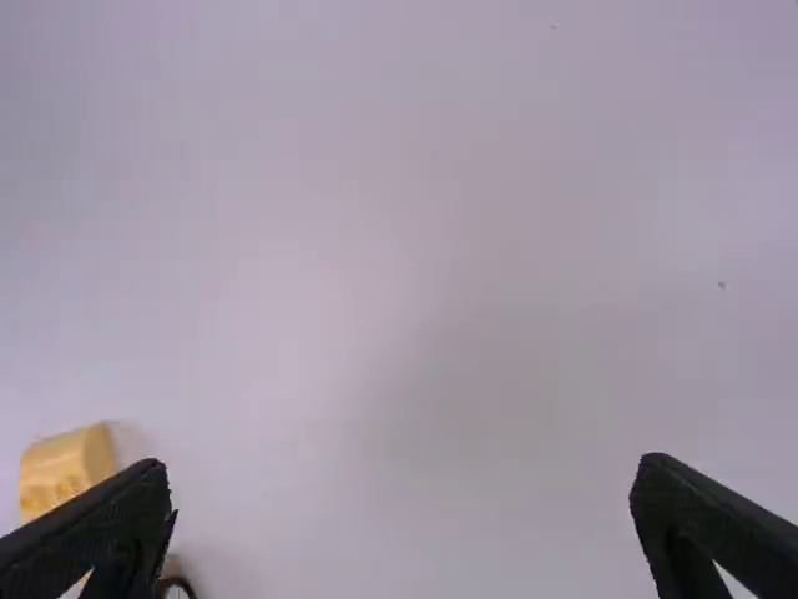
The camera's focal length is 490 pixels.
Question: Relative to the hand, does the yellow block at [65, 469] fall on the left or right?
Answer: In this image, the yellow block at [65, 469] sits on the gripper's left.

Question: How far forward along the gripper's pointing direction does the yellow block at [65, 469] sit relative to the gripper's fingertips?
Answer: Measured along the approach axis, the fingertips are short of the yellow block at [65, 469] by 8.2cm.

